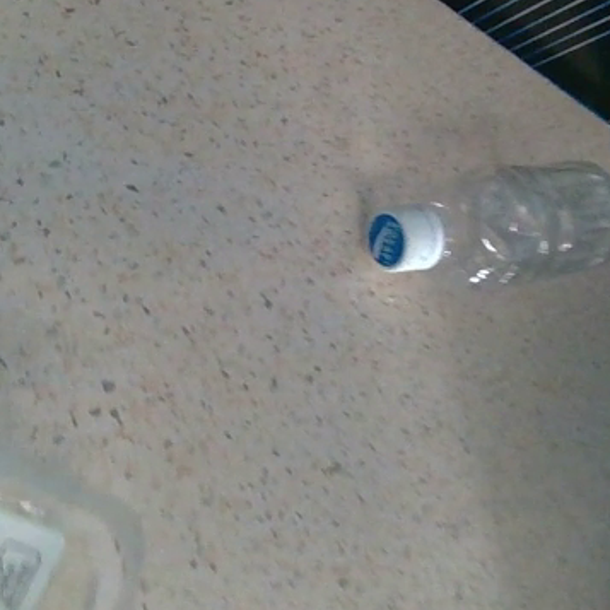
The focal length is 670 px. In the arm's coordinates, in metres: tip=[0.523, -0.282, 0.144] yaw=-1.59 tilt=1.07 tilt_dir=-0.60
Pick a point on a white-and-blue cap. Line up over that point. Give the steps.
White-and-blue cap: pixel (409, 240)
Where the gripper would land: (55, 501)
Error right in the image: about 0.159 m
Error up in the image: about 0.111 m
Image right, in the arm's axes = (cos(yaw), sin(yaw)) = (cos(-1.59), sin(-1.59)) = (-0.019, -1.000)
Image up, in the arm's axes = (-sin(yaw), cos(yaw)) = (1.000, -0.019)
Move = error right * image right + error up * image up = 0.159 * (-0.019, -1.000) + 0.111 * (1.000, -0.019) = (0.108, -0.161) m
New position = tip + move = (0.523, -0.282) + (0.108, -0.161) = (0.631, -0.443) m
Length of the move = sqrt(0.108^2 + (-0.161)^2) = 0.194 m
Already lined up (within 0.02 m)? 0.194 >= 0.02, so no
